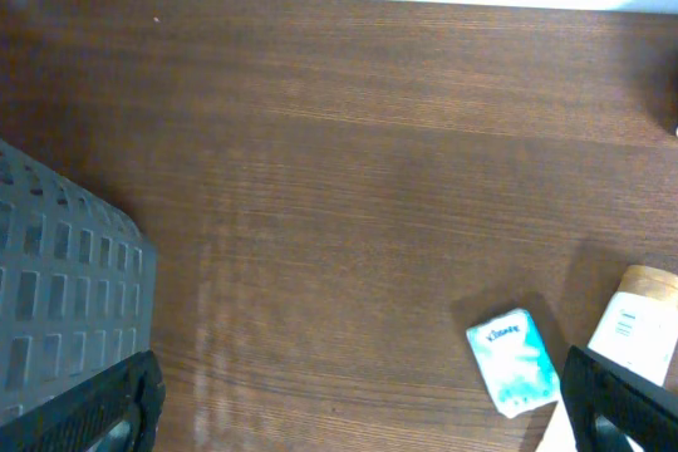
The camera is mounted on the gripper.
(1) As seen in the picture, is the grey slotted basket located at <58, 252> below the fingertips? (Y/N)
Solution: N
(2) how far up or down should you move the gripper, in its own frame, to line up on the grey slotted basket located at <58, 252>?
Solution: 56 mm down
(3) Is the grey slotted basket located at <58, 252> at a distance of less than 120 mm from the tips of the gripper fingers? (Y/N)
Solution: N
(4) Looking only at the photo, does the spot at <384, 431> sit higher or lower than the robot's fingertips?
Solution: lower
